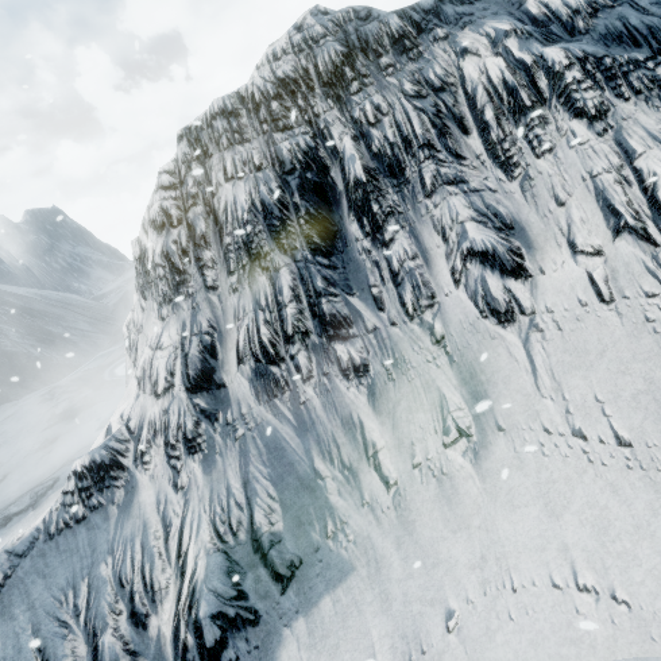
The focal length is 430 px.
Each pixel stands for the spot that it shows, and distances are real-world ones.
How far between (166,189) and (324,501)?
4649 millimetres

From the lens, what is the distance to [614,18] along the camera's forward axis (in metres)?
5.12

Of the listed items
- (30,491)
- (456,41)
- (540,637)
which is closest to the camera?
(540,637)

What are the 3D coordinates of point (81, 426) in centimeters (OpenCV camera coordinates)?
(-690, 263, 1158)

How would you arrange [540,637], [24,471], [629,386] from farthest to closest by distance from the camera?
[24,471], [629,386], [540,637]

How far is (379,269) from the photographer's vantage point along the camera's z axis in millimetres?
4959

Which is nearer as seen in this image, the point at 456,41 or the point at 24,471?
the point at 456,41

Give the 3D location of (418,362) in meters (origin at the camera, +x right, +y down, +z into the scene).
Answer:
(0.87, 0.30, 4.46)

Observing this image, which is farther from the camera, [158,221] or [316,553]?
[158,221]

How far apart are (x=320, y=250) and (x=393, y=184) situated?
118 cm

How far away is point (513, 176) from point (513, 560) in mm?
3708

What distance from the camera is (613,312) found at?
3.94 m

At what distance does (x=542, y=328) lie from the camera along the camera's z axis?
4.16 m

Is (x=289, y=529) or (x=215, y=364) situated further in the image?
(x=215, y=364)

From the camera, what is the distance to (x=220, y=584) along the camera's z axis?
3645 millimetres

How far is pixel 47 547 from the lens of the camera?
14.2 ft

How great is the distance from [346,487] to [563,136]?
13.8ft

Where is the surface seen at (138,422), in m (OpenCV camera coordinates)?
(-2.32, 1.09, 5.07)

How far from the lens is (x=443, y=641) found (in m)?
3.10

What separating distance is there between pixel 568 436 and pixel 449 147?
3.31 metres

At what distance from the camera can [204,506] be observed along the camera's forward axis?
4195mm

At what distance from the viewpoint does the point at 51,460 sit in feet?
33.0

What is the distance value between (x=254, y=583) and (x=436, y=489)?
67.3 inches
